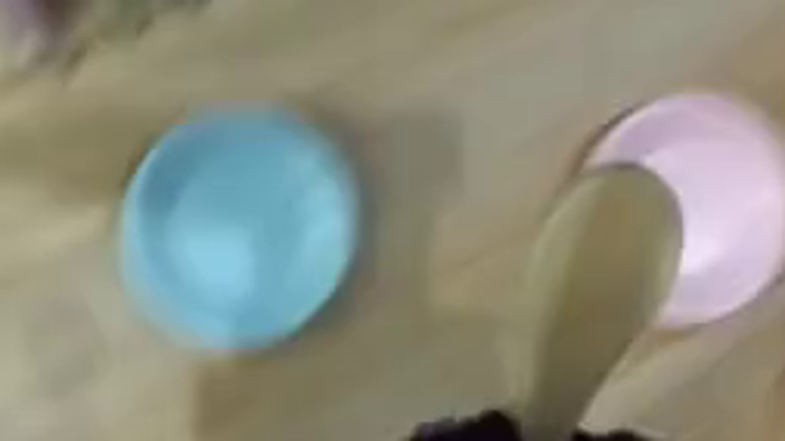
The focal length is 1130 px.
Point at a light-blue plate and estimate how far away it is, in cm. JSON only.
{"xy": [240, 209], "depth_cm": 39.3}
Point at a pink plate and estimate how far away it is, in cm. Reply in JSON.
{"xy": [696, 138], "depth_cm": 40.3}
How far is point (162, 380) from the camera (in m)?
0.396
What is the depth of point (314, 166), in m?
0.390
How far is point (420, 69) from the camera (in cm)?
40.2
